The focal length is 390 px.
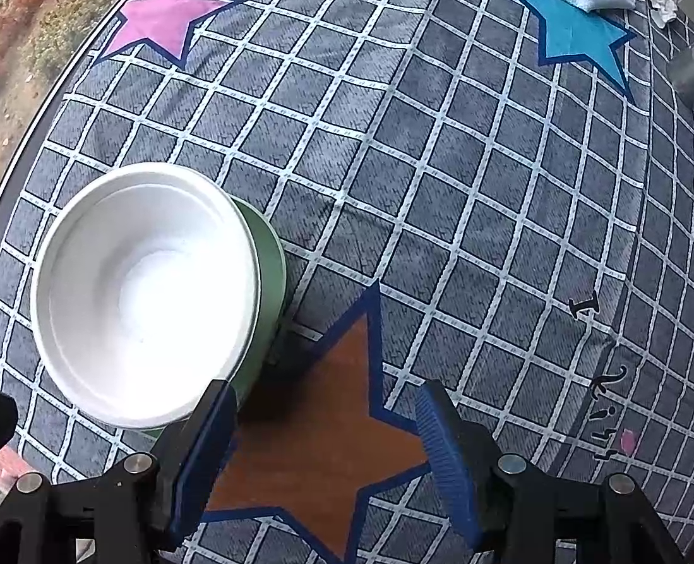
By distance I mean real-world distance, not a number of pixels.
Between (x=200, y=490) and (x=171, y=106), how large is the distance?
0.248 meters

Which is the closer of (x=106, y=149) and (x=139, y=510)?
(x=139, y=510)

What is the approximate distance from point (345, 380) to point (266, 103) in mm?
187

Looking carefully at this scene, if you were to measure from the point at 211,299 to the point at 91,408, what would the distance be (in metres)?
0.087

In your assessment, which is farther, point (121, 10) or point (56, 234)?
point (121, 10)

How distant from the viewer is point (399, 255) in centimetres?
23.5

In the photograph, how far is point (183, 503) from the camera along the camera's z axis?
0.215ft

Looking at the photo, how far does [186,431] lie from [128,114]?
0.240 meters

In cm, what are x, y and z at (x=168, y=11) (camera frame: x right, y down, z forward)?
(-13.9, -21.9, 23.3)

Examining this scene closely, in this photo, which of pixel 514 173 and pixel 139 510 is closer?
pixel 139 510

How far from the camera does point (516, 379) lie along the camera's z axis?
23.7 centimetres

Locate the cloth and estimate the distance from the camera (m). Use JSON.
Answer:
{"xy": [448, 170], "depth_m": 0.243}

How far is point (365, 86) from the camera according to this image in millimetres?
243

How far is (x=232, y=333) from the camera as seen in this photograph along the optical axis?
0.161m

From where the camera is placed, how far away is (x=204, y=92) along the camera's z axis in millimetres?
236

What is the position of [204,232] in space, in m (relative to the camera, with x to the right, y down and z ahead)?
(-0.073, -0.026, 0.190)

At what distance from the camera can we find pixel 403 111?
0.243 metres

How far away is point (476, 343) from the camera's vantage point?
238 millimetres
